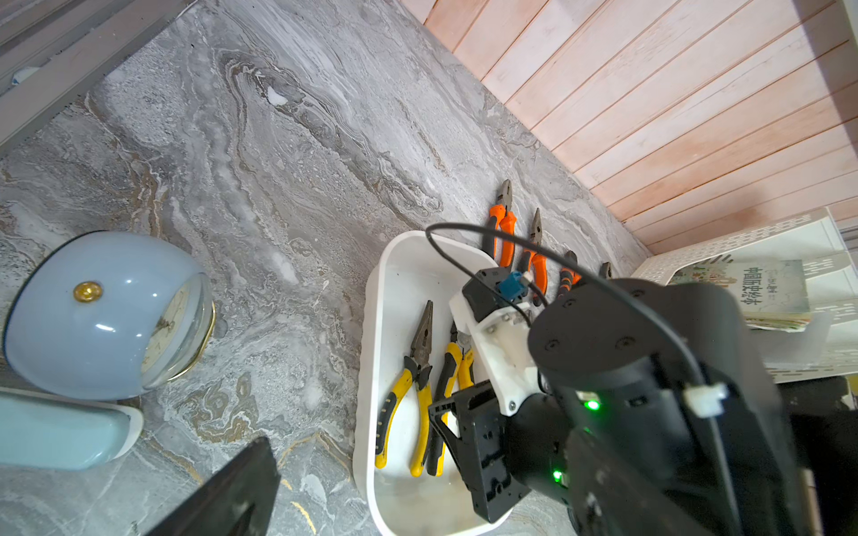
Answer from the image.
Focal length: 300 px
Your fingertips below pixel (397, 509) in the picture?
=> No.
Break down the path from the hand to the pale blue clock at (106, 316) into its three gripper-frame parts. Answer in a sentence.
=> I can touch the pale blue clock at (106, 316) with my fingertips by moving 15.0 centimeters to the left, 0.7 centimeters up and 5.7 centimeters forward.
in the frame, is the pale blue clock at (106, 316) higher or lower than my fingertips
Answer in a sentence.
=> In the frame, the pale blue clock at (106, 316) appears higher than the fingertips.
